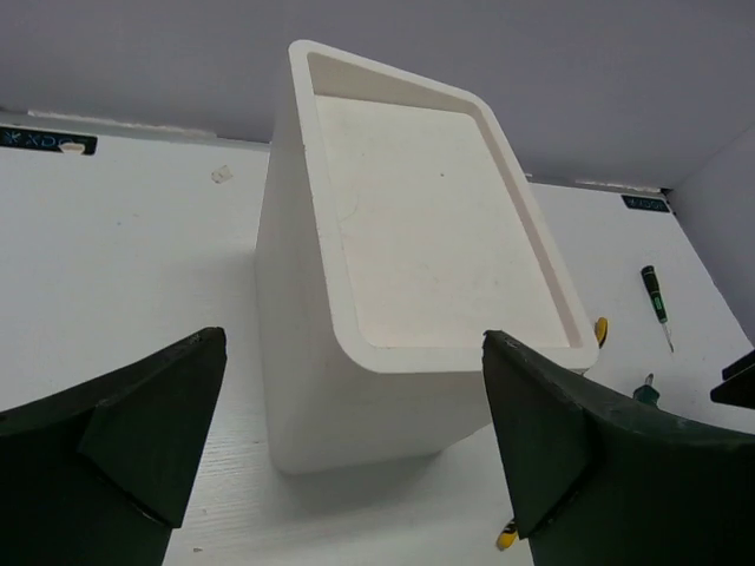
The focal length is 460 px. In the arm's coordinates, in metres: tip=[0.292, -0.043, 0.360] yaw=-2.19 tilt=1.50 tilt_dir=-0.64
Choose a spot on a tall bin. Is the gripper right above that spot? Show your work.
Tall bin: pixel (405, 242)
Spot straight below the gripper: (250, 512)
Offset right in the image ~ 0.062 m
Offset up in the image ~ 0.137 m
Image right, in the arm's axes = (cos(yaw), sin(yaw)) = (cos(-2.19), sin(-2.19)) = (-0.580, -0.814)
Image up, in the arm's axes = (-sin(yaw), cos(yaw)) = (0.814, -0.580)
Move = offset right * image right + offset up * image up = 0.062 * (-0.580, -0.814) + 0.137 * (0.814, -0.580) = (0.076, -0.130) m
Target = tip + move = (0.292, -0.043) + (0.076, -0.130) = (0.368, -0.173) m
Length of the move = sqrt(0.076**2 + (-0.130)**2) = 0.151 m
Lined up (within 0.02 m)? 0.151 >= 0.02, so no
